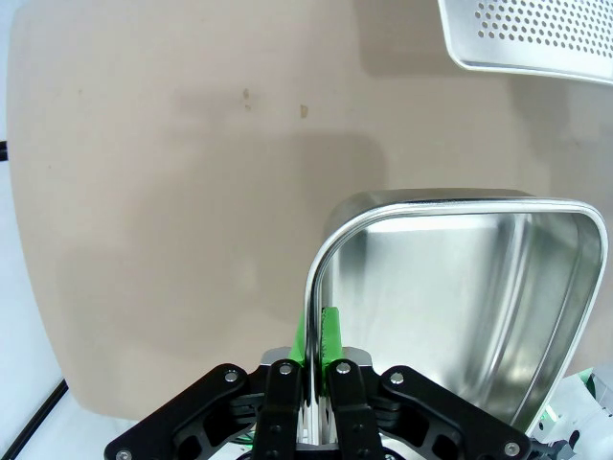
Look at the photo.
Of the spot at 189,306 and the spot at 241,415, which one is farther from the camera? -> The spot at 189,306.
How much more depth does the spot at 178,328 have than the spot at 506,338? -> 6.7 inches.
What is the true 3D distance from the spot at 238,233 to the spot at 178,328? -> 5.5 inches.
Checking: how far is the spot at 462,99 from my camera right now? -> 12.7 inches.
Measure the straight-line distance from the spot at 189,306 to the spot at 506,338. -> 12.6 inches.
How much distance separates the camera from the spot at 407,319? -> 8.4 inches.
